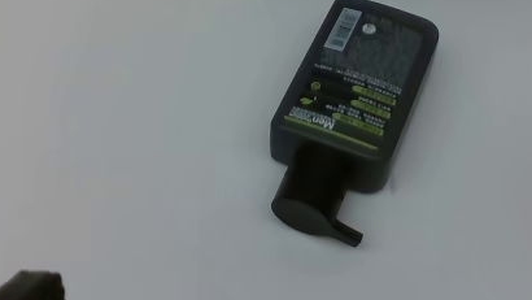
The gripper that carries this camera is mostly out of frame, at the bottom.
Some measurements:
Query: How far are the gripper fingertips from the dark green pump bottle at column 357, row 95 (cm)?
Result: 28.7
